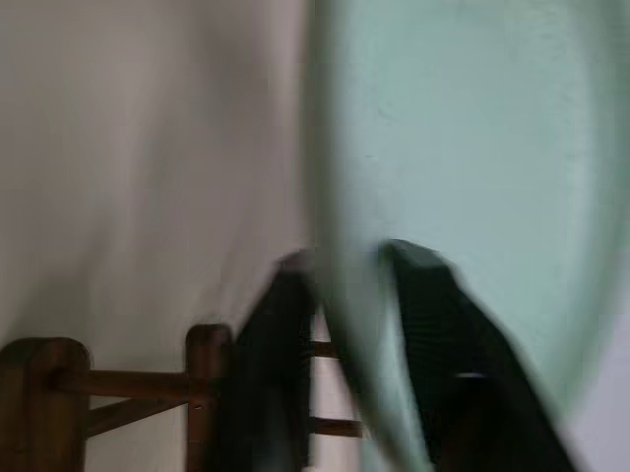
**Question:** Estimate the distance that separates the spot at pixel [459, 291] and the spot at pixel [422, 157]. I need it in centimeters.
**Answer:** 5.1 cm

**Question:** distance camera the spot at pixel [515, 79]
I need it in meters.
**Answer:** 0.140 m

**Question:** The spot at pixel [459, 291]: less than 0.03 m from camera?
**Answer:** nope

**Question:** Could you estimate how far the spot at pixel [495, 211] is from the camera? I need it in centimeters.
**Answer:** 14.1 cm

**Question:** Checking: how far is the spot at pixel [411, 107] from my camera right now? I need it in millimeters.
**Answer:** 108 mm

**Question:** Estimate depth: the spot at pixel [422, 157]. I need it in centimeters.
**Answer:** 11.1 cm

